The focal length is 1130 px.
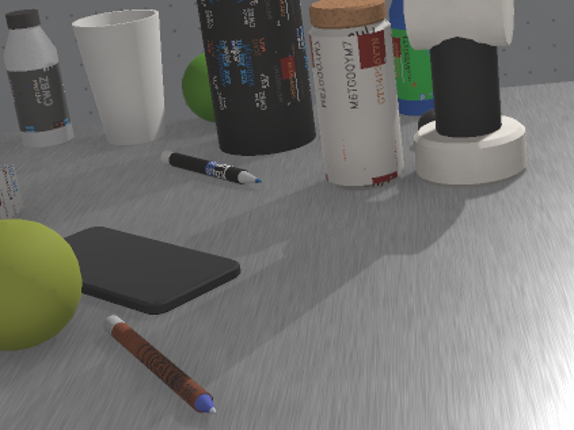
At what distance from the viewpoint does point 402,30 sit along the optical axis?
1.024 m

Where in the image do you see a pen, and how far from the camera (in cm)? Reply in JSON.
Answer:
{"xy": [160, 365], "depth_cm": 60.4}

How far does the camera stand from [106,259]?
0.769 m

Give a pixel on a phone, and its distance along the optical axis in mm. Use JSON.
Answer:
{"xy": [145, 270], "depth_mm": 741}

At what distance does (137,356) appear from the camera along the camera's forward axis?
24.69 inches

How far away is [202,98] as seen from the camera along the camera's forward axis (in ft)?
3.519

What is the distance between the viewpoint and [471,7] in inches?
31.42

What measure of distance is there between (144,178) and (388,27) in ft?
0.845

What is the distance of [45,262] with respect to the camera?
0.642 meters

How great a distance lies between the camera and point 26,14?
107.1cm

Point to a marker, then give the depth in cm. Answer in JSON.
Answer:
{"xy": [208, 168], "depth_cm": 93.8}

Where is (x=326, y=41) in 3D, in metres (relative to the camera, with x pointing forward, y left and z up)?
(0.826, -0.029, 0.126)

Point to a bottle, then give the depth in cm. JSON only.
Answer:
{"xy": [35, 82], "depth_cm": 108.2}

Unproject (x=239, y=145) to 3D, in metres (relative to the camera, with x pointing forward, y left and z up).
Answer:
(0.991, 0.041, 0.060)

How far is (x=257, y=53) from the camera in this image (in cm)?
95.7
